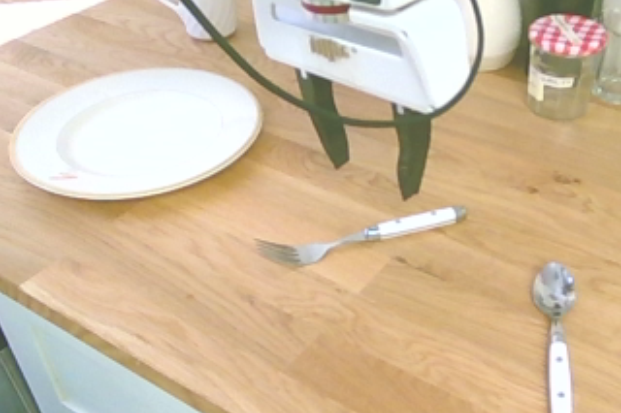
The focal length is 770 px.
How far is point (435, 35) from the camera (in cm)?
49.1
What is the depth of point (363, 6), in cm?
49.9
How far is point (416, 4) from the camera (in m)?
0.49
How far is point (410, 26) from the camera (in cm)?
48.2
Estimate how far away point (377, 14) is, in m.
0.49
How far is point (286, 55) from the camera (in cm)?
61.1
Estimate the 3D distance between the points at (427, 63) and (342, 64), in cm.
9.3
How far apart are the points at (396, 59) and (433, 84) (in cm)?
3.5
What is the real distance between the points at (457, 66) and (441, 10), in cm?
3.9
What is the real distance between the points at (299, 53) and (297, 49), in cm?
0.3
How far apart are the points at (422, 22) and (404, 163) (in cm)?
13.1
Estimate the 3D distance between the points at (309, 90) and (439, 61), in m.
0.16
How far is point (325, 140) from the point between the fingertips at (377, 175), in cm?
5.4
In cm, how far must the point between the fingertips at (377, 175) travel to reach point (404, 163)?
6.1
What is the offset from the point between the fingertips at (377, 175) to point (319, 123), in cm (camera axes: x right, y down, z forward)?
-4.9, -4.4, 0.0
